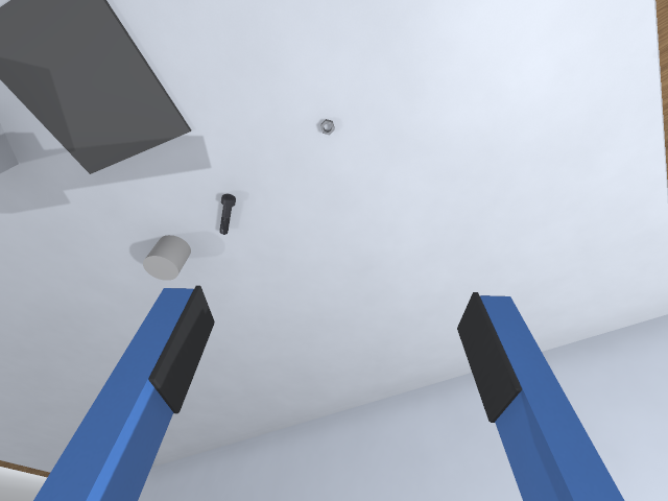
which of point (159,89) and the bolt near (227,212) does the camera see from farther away The bolt near (227,212) sits farther back.
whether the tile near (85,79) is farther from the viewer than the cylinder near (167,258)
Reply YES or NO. NO
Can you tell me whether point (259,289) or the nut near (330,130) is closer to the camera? The nut near (330,130) is the nearer one.
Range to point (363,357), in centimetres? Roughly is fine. Roughly 45 cm from the viewpoint.
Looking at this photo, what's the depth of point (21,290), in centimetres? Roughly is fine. Approximately 37 cm.
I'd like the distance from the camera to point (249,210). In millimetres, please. Point (249,210) sits about 289 mm away.
